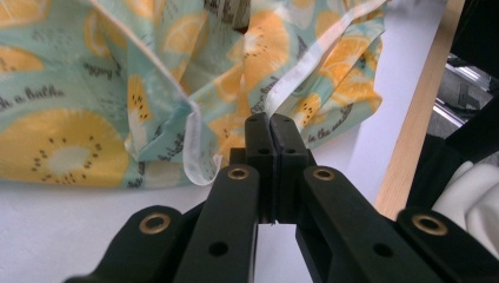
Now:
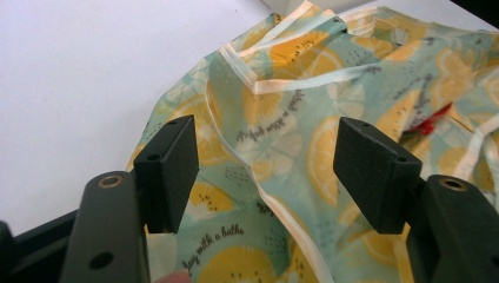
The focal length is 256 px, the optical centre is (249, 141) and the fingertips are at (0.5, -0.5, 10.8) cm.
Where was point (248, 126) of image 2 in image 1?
out of view
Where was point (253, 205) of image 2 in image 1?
[77, 66]
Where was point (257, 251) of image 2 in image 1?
[88, 114]
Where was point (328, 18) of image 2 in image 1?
out of view
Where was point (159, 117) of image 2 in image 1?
out of view
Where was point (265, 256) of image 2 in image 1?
[102, 119]
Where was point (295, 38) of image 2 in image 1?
out of view
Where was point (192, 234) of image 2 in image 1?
out of view
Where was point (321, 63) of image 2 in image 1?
out of view
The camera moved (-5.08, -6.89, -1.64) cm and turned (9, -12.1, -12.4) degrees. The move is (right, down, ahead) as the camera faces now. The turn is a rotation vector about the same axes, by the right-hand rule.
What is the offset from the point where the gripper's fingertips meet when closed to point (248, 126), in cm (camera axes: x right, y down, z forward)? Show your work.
In image 1: out of view, so can't triangulate
Depth ~ 15.7 cm
Right of the camera = (x - centre x) * depth / focal length = (248 - 249) * 15.7 / 256 = -0.1 cm
Down from the camera = (y - centre y) * depth / focal length = (126 - 141) * 15.7 / 256 = -0.9 cm
From the fingertips = (right, down, depth) - fingertips = (-0.1, -0.9, 15.7) - (0.5, -0.5, 10.8) = (-0.6, -0.4, 4.9) cm
Between the fingers? no
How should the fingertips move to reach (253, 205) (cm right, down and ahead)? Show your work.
In image 1: (77, 66)
Lens distortion: small
Corrected for the turn = (77, 66) rotated by (-9, 12.1, 12.4) degrees = (164, 88)
Shift in y = 88 - 205 = -117 px
Pixels from centre = 88 - 141 = -53 px
Depth = (focal length * move down - pixels from centre * move ahead) / shift = (256 * (-6.89) - (-53) * (-1.64)) / (-117) = (-1763.84 - 86.92) / (-117) = -1850.76 / (-117) = 15.8 cm
Right of the camera = (x - centre x) * depth / focal length = (253 - 249) * 15.8 / 256 = 0.2 cm
Down from the camera = (y - centre y) * depth / focal length = (205 - 141) * 15.8 / 256 = 4.0 cm
From the fingertips = (right, down, depth) - fingertips = (0.2, 4.0, 15.8) - (0.5, -0.5, 10.8) = (-0.3, 4.5, 5.0) cm
Between the fingers? no
